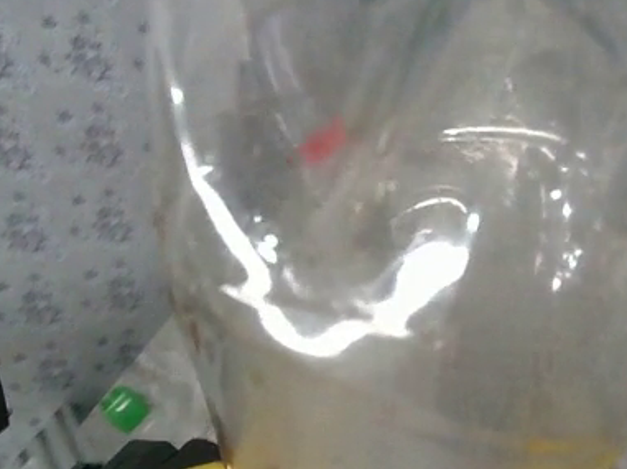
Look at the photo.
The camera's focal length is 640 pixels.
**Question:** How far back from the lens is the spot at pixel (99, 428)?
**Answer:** around 69.3 cm

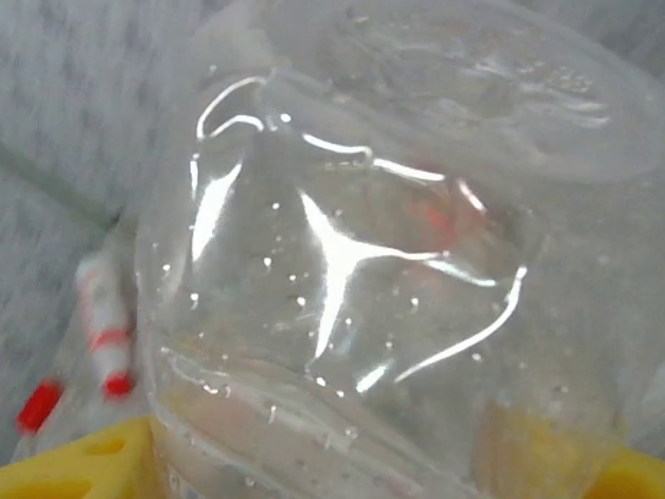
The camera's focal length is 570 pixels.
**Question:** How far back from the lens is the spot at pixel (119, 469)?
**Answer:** around 7.2 cm

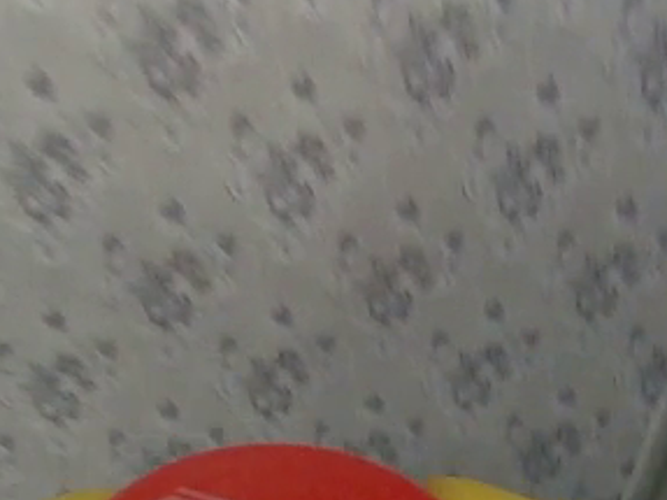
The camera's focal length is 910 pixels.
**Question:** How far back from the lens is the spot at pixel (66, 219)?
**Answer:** around 42.3 cm

